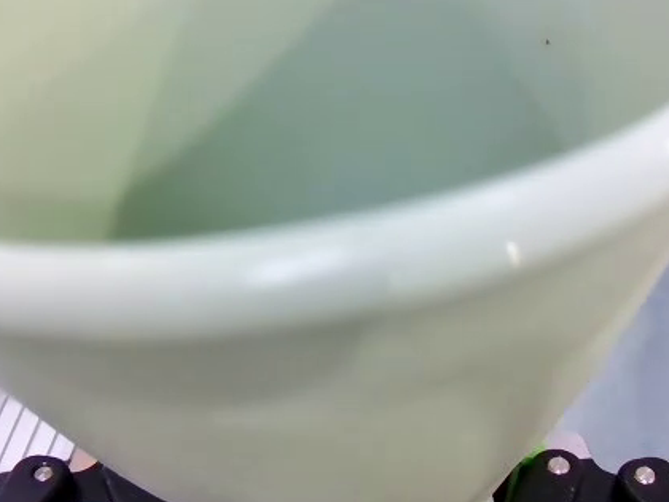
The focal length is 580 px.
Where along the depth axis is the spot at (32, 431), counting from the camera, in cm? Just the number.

57.7

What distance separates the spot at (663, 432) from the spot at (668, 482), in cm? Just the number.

35.7

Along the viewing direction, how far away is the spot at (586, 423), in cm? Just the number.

38.7

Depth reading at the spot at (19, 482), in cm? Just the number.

8.7

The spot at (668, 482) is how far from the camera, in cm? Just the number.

8.4

